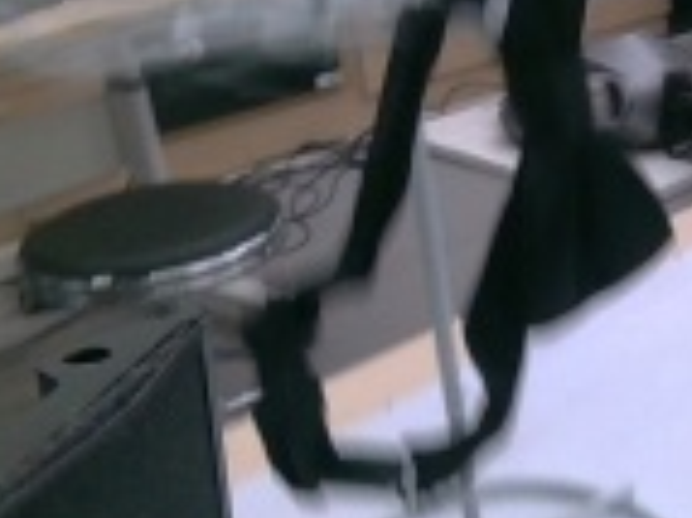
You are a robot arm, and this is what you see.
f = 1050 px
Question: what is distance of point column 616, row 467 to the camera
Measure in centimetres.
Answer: Close to 40.5cm.

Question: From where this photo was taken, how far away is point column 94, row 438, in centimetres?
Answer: 7.7cm or so.

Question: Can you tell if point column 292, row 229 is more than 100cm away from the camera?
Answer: Yes

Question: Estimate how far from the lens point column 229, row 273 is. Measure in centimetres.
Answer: Point column 229, row 273 sits about 129.3cm away.

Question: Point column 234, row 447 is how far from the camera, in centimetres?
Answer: 48.8cm.

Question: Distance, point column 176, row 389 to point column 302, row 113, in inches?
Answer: Around 119.3in, point to point.

